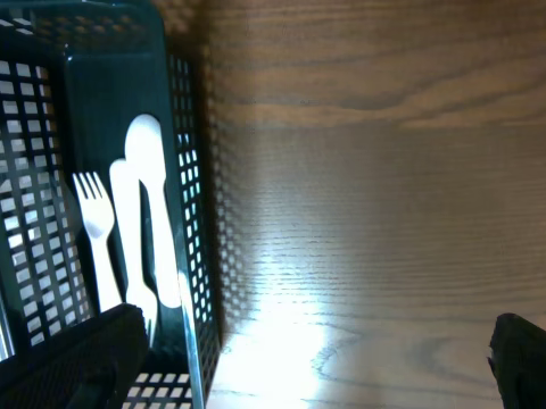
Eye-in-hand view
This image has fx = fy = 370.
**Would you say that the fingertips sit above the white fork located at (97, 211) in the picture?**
No.

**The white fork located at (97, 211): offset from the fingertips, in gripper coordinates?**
Left by 6.9 in, down by 2.3 in, forward by 7.5 in.

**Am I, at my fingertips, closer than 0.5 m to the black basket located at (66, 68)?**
Yes.

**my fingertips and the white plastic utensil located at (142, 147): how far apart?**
Around 9.5 in.

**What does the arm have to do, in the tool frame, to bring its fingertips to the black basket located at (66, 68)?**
Left by 7.4 in, up by 1.9 in, forward by 8.6 in.

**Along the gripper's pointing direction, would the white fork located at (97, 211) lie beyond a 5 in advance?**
Yes.

